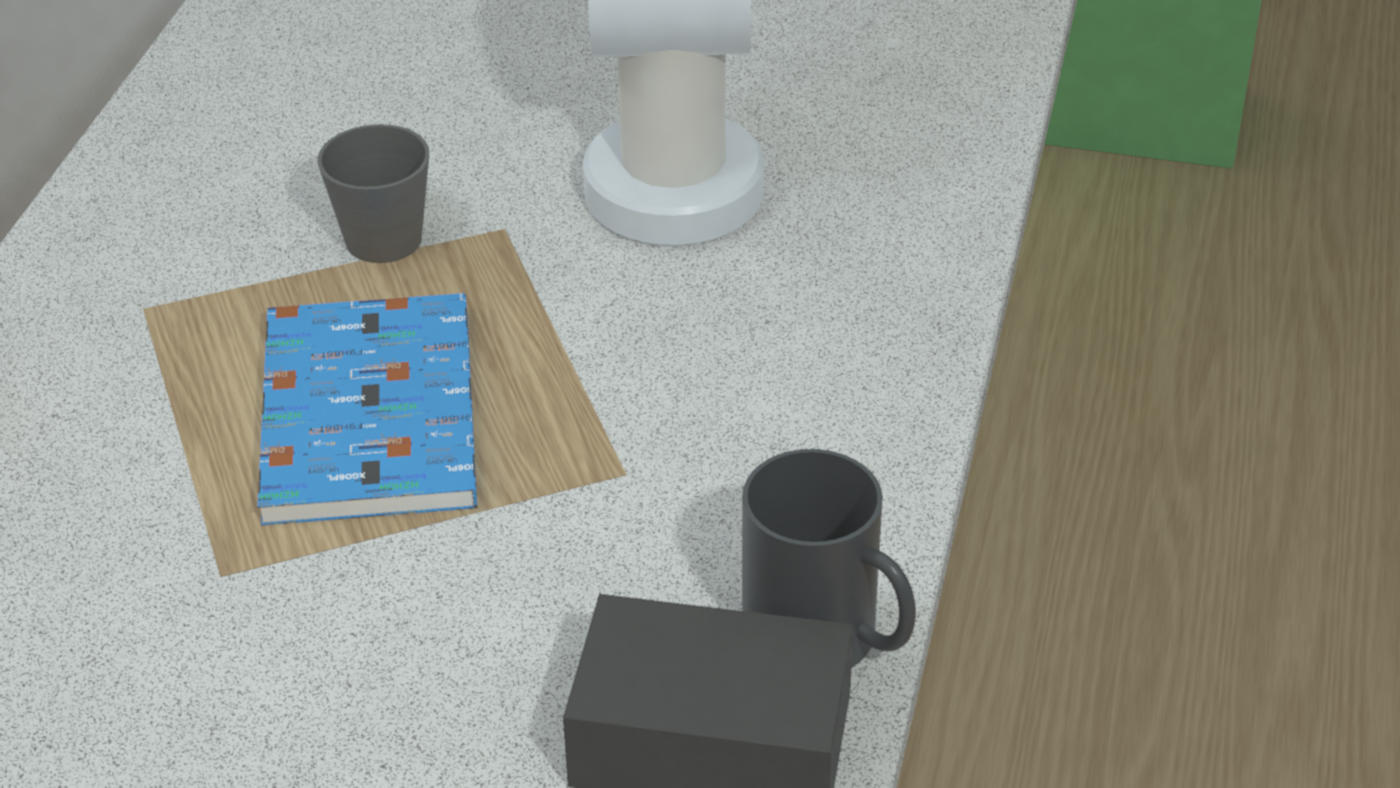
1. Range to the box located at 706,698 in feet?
4.3 ft.
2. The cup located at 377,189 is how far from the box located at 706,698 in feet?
1.7 ft.
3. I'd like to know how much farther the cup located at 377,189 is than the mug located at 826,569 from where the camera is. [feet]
1.0 ft.
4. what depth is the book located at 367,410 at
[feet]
5.2 ft.
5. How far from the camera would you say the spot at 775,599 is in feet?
4.5 ft.
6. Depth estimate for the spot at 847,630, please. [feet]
4.5 ft.
